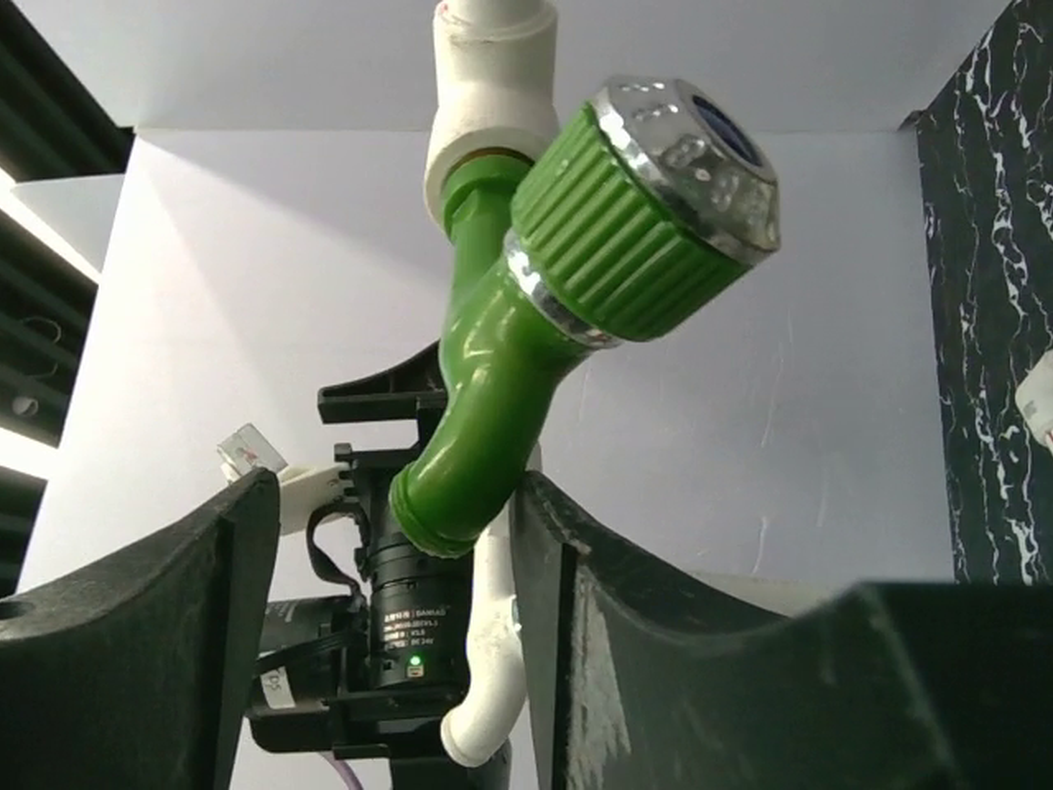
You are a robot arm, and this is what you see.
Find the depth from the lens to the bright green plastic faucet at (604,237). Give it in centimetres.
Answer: Approx. 10.7 cm
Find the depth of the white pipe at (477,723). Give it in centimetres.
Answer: Approx. 24.7 cm
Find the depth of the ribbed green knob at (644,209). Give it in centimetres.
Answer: Approx. 10.2 cm
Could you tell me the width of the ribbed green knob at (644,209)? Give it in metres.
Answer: Approx. 0.038 m
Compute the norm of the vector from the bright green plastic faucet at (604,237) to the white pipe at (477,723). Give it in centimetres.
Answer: Approx. 19.5 cm
